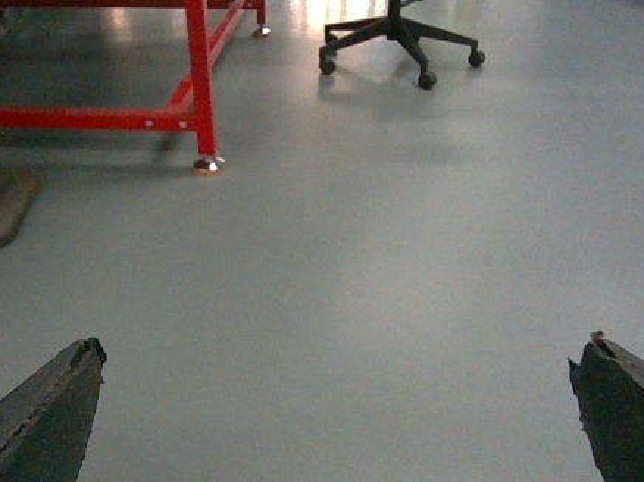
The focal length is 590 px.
Query: depth from camera for the point at (343,68)
Use metres.
Result: 2.16
Query: Quick one: the point at (340,83) or the point at (46,451), which is farther out from the camera?
Result: point at (340,83)
Query: Camera-to-point at (418,100) range in metres?
Result: 1.89
Query: Looking at this photo, is the point at (96,360) or the point at (397,109) farther from where the picture was taken?
Result: point at (397,109)
Query: Let me know the depth of the point at (638,382). Use metres.
Result: 0.09
